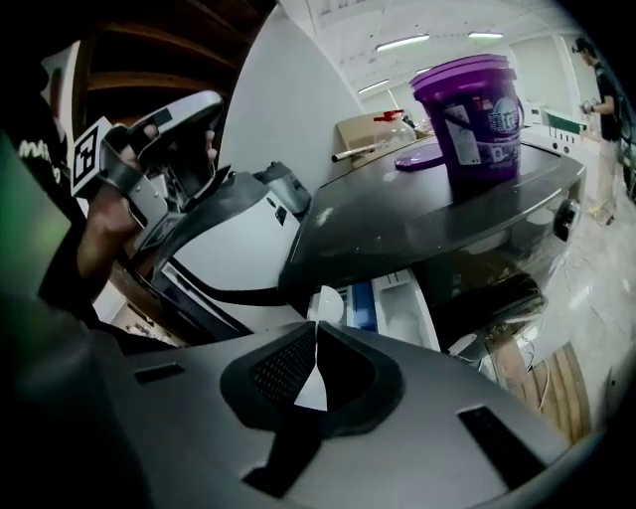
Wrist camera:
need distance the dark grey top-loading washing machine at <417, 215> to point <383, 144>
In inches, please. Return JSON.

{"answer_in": 31.8}

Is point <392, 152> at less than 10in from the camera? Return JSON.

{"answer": false}

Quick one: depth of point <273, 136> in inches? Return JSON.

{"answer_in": 46.7}

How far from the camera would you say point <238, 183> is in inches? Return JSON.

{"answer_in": 17.5}

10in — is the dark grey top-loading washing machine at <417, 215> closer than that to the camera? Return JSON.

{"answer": true}

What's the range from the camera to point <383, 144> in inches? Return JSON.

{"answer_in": 28.2}

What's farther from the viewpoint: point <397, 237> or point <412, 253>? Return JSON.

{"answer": "point <397, 237>"}

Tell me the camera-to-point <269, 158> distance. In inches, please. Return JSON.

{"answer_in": 51.7}

